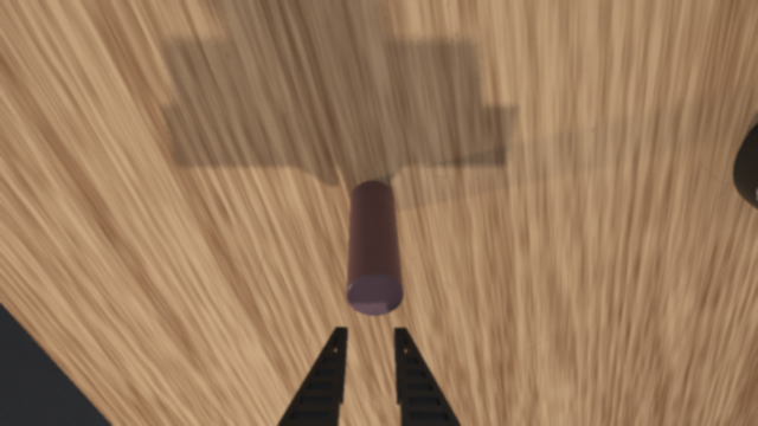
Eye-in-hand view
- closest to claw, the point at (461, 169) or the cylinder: cylinder
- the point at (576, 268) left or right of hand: right
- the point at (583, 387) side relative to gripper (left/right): right
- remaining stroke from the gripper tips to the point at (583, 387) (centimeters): 7.1
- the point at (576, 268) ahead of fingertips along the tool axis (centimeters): 6.6
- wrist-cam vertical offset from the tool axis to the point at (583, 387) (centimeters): down: 11.6
